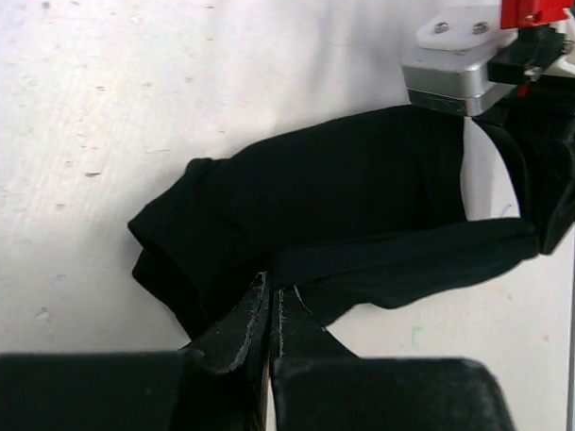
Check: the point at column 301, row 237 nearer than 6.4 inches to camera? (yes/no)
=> no
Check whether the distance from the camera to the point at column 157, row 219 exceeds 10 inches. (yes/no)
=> no
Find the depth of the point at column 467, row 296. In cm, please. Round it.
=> 28 centimetres
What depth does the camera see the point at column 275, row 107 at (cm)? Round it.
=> 21 centimetres
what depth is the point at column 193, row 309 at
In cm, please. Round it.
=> 17 centimetres
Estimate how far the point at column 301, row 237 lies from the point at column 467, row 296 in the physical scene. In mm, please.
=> 162 millimetres
